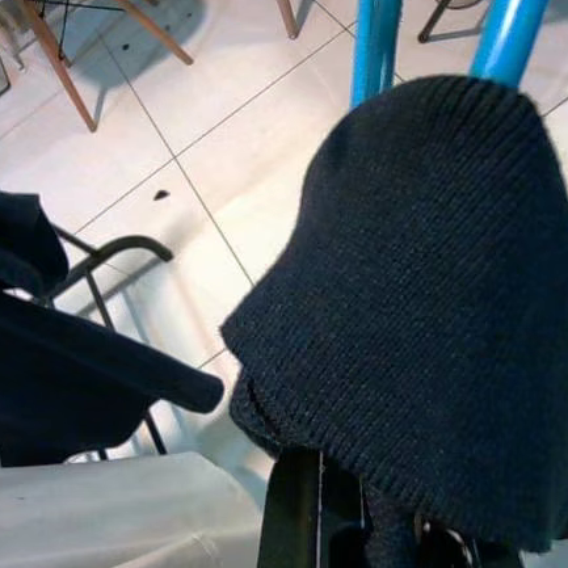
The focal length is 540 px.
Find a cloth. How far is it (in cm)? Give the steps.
Position in the image: (433, 310)
Opposite edges: (361, 105), (442, 524)
Apparent size = sqrt((442 - 361)^2 + (524 - 105)^2) = 427 px
Real size: about 5.9 cm
Distance = focal length * real size / apparent size = 540 * 5.9 / 427 = 7.5 cm
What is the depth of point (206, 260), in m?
1.20
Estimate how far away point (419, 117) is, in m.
0.07
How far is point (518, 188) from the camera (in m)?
0.07
